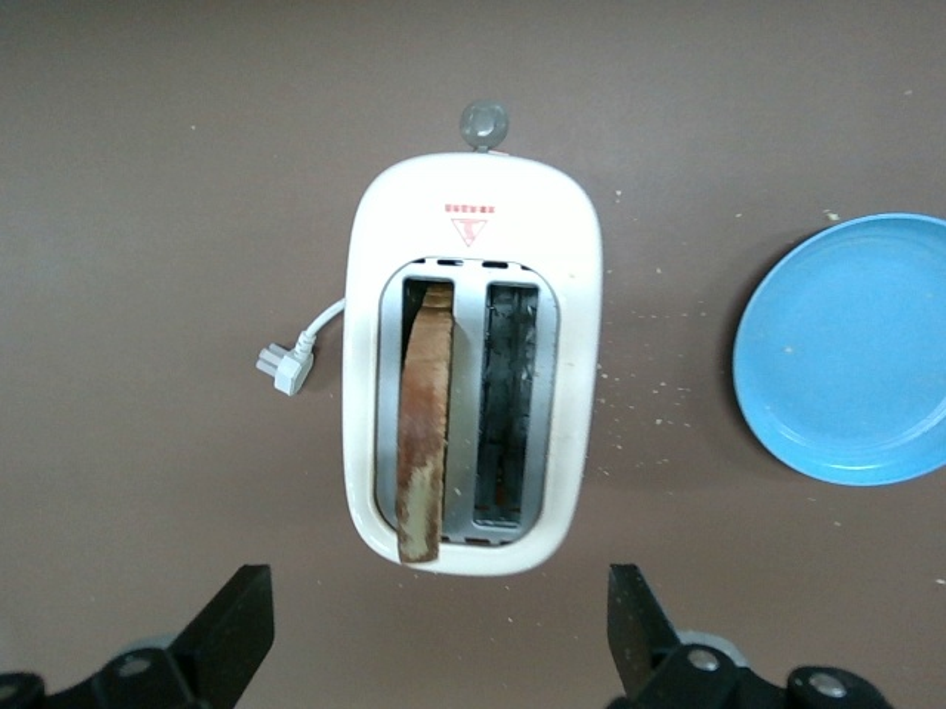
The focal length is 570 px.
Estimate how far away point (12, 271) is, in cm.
45.5
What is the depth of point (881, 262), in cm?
40.5
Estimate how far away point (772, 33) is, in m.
0.39
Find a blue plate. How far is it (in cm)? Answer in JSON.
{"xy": [838, 362], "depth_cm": 42.3}
